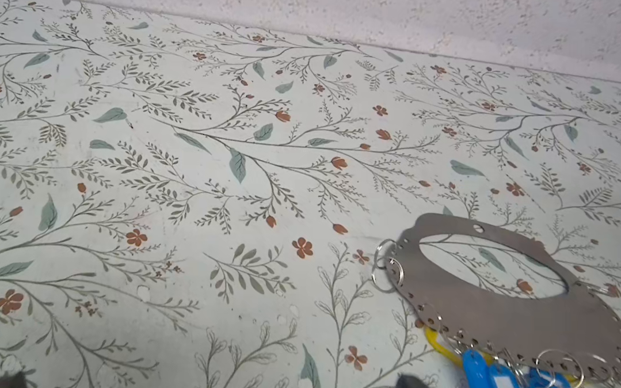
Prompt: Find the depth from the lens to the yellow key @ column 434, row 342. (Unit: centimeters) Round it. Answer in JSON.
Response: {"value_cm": 30}

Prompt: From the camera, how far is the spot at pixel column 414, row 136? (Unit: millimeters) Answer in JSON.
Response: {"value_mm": 447}

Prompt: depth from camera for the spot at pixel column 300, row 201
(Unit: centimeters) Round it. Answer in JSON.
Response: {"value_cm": 34}

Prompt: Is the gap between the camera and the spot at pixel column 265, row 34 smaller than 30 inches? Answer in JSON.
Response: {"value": true}

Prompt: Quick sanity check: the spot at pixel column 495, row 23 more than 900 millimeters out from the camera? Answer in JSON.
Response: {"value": false}

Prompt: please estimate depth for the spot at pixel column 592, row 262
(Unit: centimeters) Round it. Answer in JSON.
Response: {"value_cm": 40}

